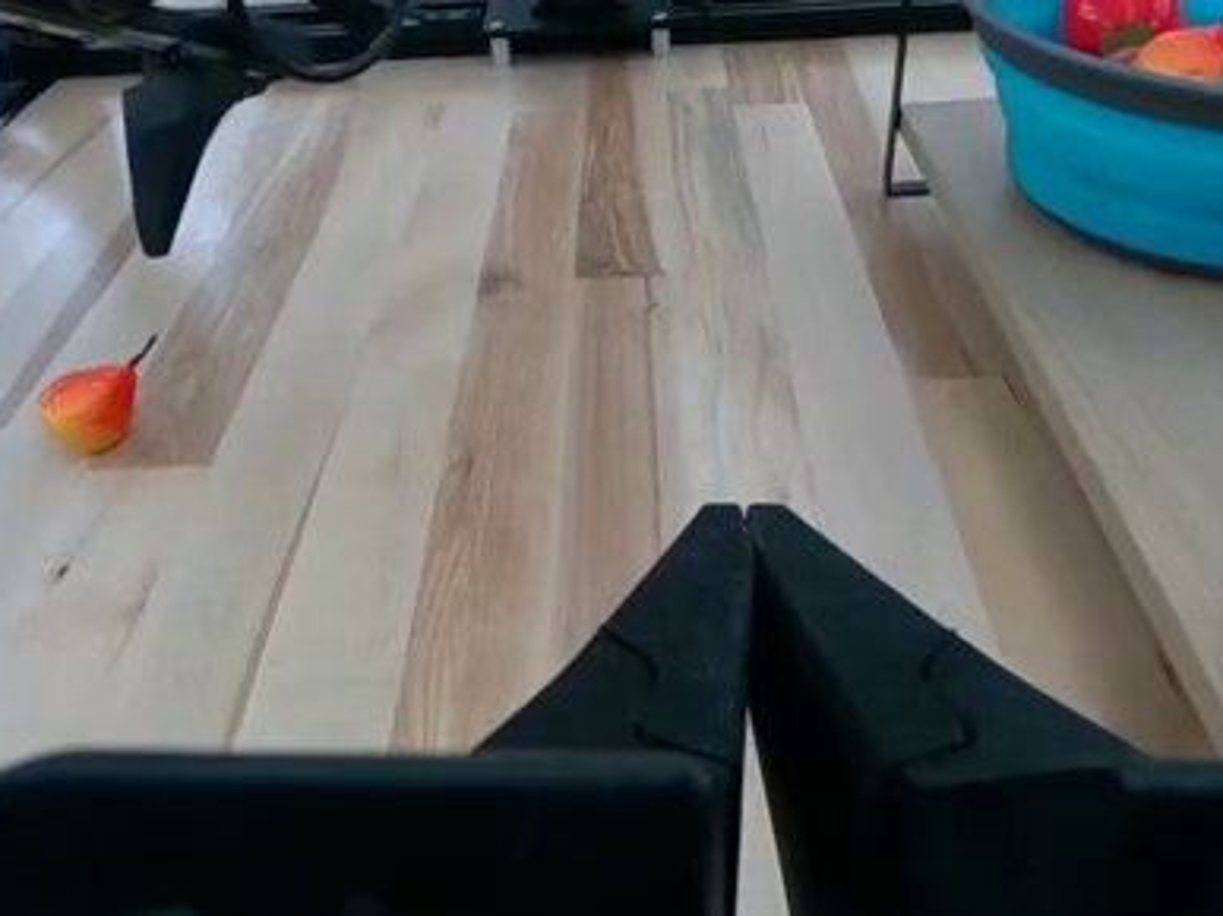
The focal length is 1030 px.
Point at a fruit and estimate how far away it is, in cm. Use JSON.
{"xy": [90, 396], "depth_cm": 37.6}
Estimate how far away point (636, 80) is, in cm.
65.0
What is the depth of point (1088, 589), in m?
0.317
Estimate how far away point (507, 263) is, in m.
0.481
